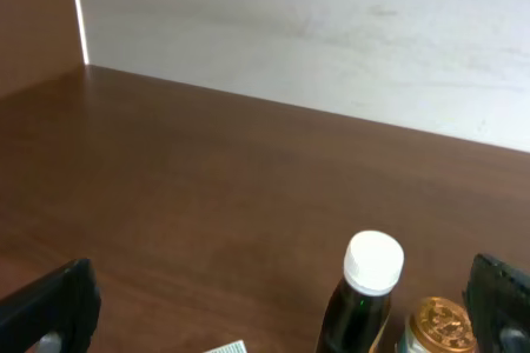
Prompt: From the camera's view, which way would the small gold-lidded jar at column 438, row 333 have to be slid to move it away from the gripper, right or left?
Response: Right

Prompt: If you kept only the pixel columns with index above width / 2, would the small gold-lidded jar at column 438, row 333 still be visible?
Response: Yes

Prompt: Relative to the white cap at column 372, row 266, is a leftward gripper move in the camera view a move away from or toward it?
Response: Away from

Prompt: If this picture were rotated 90 degrees clockwise, which of the white cap at column 372, row 266 or the small gold-lidded jar at column 438, row 333 would be further left?
Response: The small gold-lidded jar

